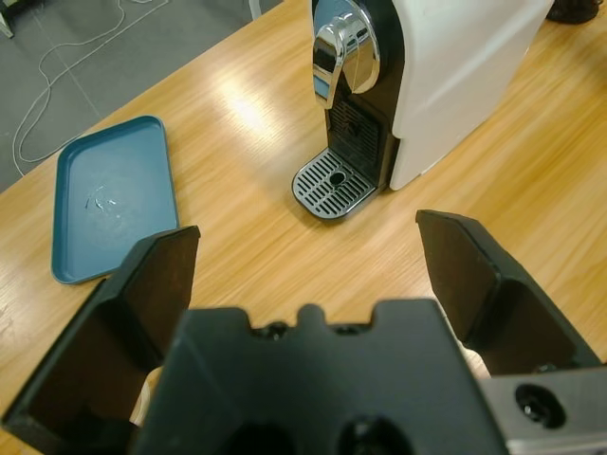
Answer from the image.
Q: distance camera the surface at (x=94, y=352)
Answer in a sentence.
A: The surface at (x=94, y=352) is at a depth of 6.7 cm.
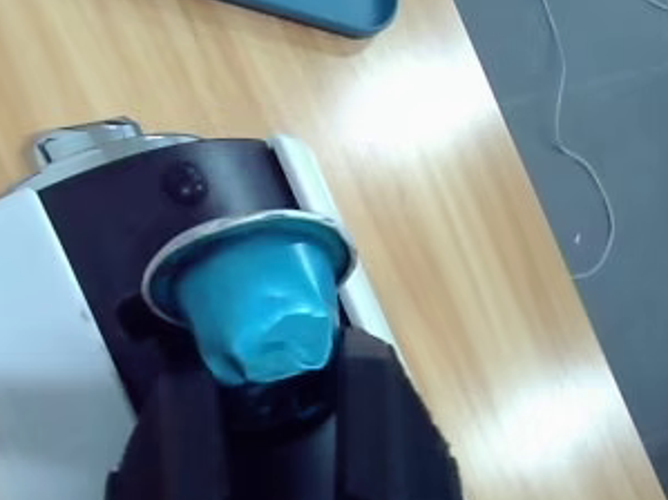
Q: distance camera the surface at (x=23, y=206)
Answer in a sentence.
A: The surface at (x=23, y=206) is at a depth of 11.2 cm.
